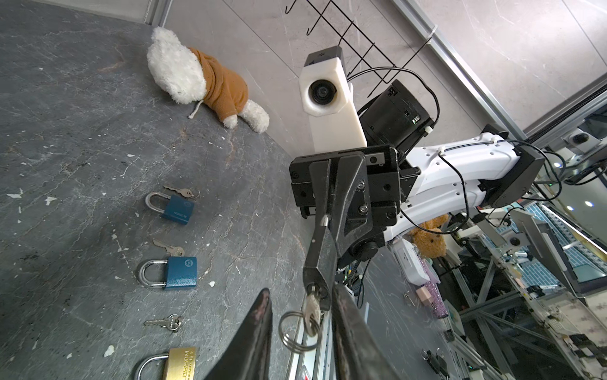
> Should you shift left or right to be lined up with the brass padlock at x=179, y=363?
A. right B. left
B
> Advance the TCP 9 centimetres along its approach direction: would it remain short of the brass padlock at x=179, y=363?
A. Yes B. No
B
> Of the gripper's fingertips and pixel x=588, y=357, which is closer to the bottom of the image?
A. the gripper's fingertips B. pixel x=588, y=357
B
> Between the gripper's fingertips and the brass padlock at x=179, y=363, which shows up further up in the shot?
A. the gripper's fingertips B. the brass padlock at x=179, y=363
A
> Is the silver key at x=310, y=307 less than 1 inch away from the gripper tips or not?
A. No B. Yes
B
